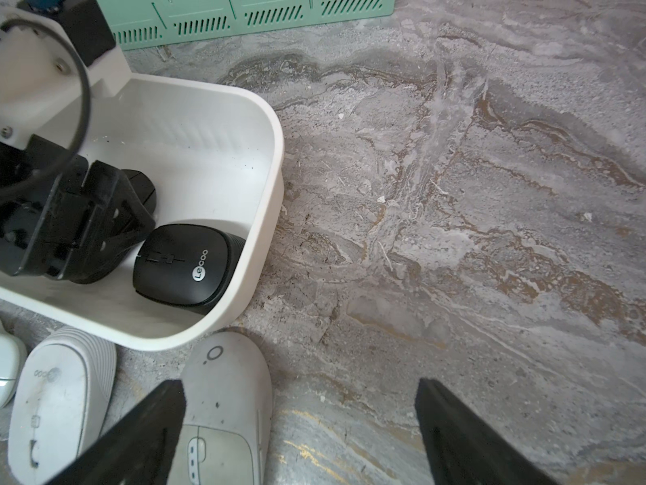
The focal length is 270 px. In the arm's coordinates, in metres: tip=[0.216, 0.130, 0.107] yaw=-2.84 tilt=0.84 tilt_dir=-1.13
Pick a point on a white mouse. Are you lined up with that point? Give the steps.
White mouse: pixel (66, 381)
Spot straight below the gripper: (326, 372)
Gap right in the image ≈ -0.170 m
Gap up in the image ≈ -0.006 m
Image right, in the arm's axes = (cos(yaw), sin(yaw)) = (cos(-2.84), sin(-2.84)) = (-0.955, -0.297)
Image up, in the arm's axes = (-sin(yaw), cos(yaw)) = (0.297, -0.955)
Move = gap right × image right + gap up × image up = -0.170 × (-0.955, -0.297) + (-0.006) × (0.297, -0.955) = (0.161, 0.056) m
Goal = tip + move = (0.216, 0.130) + (0.161, 0.056) = (0.377, 0.186) m
Length of the move = √(0.161² + 0.056²) = 0.170 m
Lined up (within 0.02 m)? 0.170 ≥ 0.02, so no
